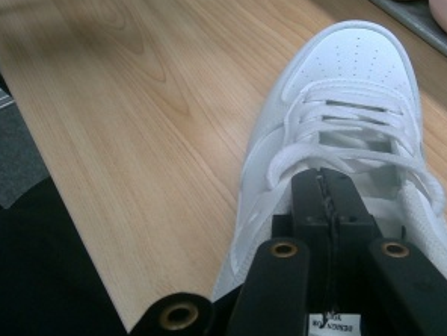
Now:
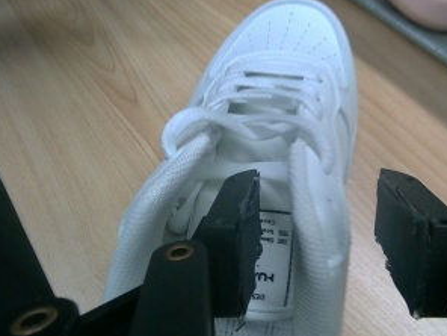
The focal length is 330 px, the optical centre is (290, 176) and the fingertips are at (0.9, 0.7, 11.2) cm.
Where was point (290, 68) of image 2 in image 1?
[371, 99]
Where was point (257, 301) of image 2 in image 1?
[341, 332]
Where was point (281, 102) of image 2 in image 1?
[367, 134]
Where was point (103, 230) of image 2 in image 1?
[162, 246]
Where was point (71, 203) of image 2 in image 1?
[128, 216]
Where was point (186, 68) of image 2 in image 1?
[236, 81]
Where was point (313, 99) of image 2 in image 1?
[402, 134]
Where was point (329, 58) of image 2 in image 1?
[401, 87]
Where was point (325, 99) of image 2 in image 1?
[409, 132]
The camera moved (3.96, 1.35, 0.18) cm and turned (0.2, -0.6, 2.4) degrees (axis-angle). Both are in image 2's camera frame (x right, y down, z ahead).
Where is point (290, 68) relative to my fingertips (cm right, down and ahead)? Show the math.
Same point in image 1: (371, 99)
Lens distortion: small
Without the rotation = (371, 99) rotated by (-0.2, 0.6, -2.4) degrees = (371, 97)
Disparity in x = 371 - 290 = 81 px
Pixels from centre = 371 - 290 = 81 px
Depth = (focal length * move right - pixels from centre * move ahead) / disparity = (330 * 3.96 - 81 * 0.18) / 81 = (1306.8 - 14.58) / 81 = 1292.22 / 81 = 16.0 cm
Right of the camera = (x - centre x) * depth / focal length = (290 - 290) * 16.0 / 330 = 0.0 cm
Down from the camera = (y - centre y) * depth / focal length = (68 - 176) * 16.0 / 330 = -5.2 cm
Offset = (right, down, depth) - fingertips = (0.0, -5.2, 16.0) - (0.9, 0.7, 11.2) = (-0.9, -5.9, 4.8) cm
Between the fingers? no
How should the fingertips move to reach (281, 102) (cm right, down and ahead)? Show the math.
Same point in image 1: (367, 134)
Lens distortion: small
Without the rotation = (367, 134) rotated by (-0.2, 0.6, -2.4) degrees = (369, 132)
Disparity in x = 369 - 281 = 88 px
Pixels from centre = 369 - 290 = 79 px
Depth = (focal length * move right - pixels from centre * move ahead) / disparity = (330 * 3.96 - 79 * 0.18) / 88 = (1306.8 - 14.22) / 88 = 1292.58 / 88 = 14.7 cm
Right of the camera = (x - centre x) * depth / focal length = (281 - 290) * 14.7 / 330 = -0.4 cm
Down from the camera = (y - centre y) * depth / focal length = (102 - 176) * 14.7 / 330 = -3.3 cm
Offset = (right, down, depth) - fingertips = (-0.4, -3.3, 14.7) - (0.9, 0.7, 11.2) = (-1.3, -4.0, 3.5) cm
Between the fingers? no
